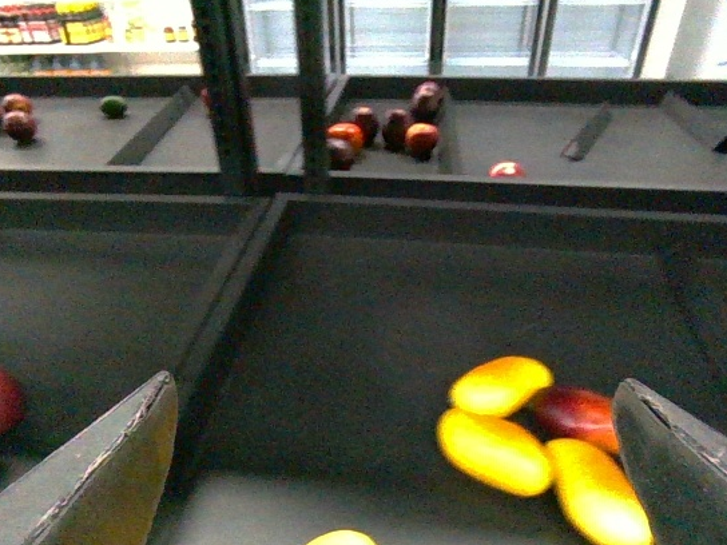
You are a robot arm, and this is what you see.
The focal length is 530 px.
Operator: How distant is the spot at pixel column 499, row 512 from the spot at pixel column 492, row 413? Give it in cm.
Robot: They're about 10.3cm apart.
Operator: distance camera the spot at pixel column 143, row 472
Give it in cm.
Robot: Approximately 8.4cm.
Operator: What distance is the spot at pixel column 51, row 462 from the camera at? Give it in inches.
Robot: 2.8in or so.
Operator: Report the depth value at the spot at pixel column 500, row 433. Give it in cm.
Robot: Approximately 54.7cm.
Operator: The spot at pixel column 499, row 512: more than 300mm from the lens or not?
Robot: yes
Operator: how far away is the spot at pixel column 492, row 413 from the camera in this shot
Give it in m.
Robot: Approximately 0.583m.
